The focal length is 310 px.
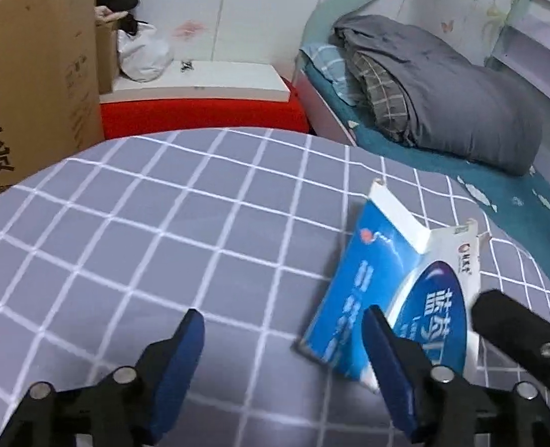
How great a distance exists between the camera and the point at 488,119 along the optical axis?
2.678 feet

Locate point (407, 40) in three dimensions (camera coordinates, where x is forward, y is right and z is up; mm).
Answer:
(978, 513, 725)

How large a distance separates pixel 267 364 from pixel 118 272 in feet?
0.277

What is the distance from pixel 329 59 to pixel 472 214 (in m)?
1.086

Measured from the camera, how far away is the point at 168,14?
3.208 feet

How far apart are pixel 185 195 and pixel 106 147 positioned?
82 millimetres

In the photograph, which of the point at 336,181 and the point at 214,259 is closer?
the point at 214,259

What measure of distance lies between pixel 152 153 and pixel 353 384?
0.189 m

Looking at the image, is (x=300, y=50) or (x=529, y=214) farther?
(x=300, y=50)

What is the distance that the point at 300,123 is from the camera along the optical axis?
43.93 inches

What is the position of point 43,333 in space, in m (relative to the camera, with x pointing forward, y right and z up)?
(0.107, -0.108, -0.050)

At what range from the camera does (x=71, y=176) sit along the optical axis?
0.570ft

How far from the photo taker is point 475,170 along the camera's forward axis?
93.4 centimetres

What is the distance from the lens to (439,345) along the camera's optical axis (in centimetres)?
11.6

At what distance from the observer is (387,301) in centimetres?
14.4

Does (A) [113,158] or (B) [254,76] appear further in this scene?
(B) [254,76]

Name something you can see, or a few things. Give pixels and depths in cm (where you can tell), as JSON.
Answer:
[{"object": "large brown cardboard box", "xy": [12, 99]}, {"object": "red block", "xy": [204, 115], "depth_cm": 101.7}, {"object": "grey duvet", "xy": [440, 99], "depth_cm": 77.7}, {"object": "white grid", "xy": [102, 251], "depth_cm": 14.4}]

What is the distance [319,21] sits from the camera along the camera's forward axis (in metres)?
1.109
